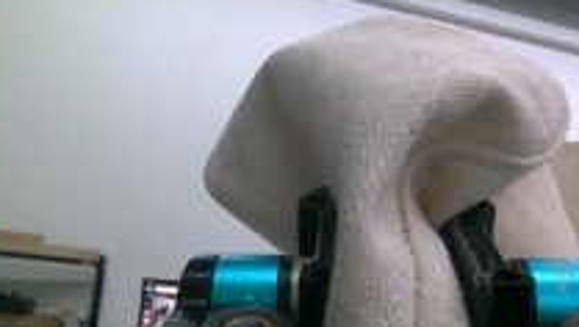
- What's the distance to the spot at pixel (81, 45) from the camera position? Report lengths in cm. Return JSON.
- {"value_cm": 318.4}
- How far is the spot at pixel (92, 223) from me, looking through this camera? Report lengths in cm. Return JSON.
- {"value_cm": 301.2}
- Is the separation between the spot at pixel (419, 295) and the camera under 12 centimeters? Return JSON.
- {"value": true}
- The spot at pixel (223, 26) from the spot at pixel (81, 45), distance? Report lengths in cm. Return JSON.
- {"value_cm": 73.9}
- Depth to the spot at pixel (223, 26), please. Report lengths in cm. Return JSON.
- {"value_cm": 338.2}
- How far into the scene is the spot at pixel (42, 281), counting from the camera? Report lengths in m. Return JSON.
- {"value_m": 2.973}
